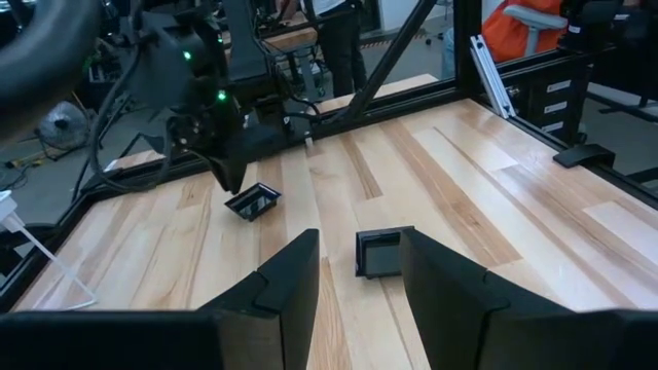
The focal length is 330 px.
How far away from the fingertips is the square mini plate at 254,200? The fingertips are 15.0 inches from the square mini plate at 254,200.
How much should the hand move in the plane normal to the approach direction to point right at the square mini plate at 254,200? The alignment correction needed for the square mini plate at 254,200 in gripper coordinates is 4.7 inches left and 4.8 inches down.
